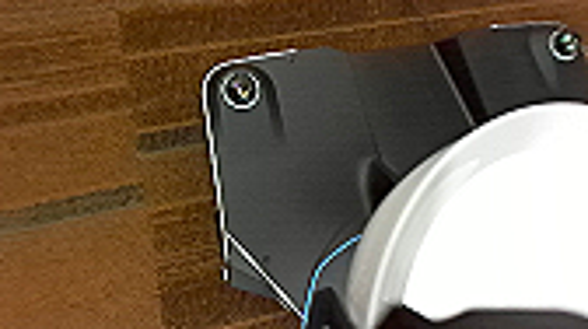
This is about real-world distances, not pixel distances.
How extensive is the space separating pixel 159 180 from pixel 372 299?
0.646 metres

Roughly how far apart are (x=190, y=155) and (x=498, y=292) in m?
0.666

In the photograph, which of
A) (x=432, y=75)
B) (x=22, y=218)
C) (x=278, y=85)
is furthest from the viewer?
(x=22, y=218)

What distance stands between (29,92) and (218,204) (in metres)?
0.589

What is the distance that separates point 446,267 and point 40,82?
0.876 m

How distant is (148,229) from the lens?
0.686 m

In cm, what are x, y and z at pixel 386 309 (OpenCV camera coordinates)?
(4.5, 7.0, 15.2)

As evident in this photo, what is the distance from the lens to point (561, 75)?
0.535m

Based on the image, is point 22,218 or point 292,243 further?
point 22,218

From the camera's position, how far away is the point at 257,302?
27.08 inches

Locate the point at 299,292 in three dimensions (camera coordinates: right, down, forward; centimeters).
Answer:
(0.7, 16.5, 41.0)

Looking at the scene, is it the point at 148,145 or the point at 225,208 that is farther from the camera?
the point at 148,145

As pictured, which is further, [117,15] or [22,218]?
[117,15]

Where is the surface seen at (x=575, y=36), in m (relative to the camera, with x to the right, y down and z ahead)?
(0.473, -0.215, 0.532)

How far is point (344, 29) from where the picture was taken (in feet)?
2.666

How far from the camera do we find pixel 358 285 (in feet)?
0.507

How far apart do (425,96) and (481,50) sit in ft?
0.428

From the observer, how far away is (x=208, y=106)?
0.458 metres

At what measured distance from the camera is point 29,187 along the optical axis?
2.203 feet

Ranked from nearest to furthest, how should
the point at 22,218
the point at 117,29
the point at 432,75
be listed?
the point at 432,75 < the point at 22,218 < the point at 117,29

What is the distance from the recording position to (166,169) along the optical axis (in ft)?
2.320

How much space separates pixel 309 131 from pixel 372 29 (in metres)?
0.503

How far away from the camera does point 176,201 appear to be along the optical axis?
700 millimetres
